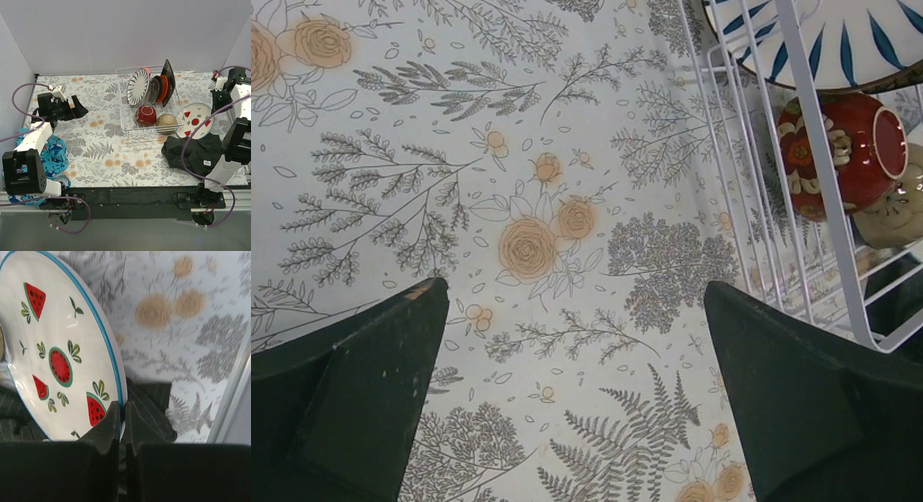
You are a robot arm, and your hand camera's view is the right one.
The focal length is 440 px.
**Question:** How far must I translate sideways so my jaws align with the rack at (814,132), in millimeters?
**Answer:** 138 millimeters to the right, approximately.

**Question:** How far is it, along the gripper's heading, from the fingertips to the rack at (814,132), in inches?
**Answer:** 5.2 inches in the pointing direction.

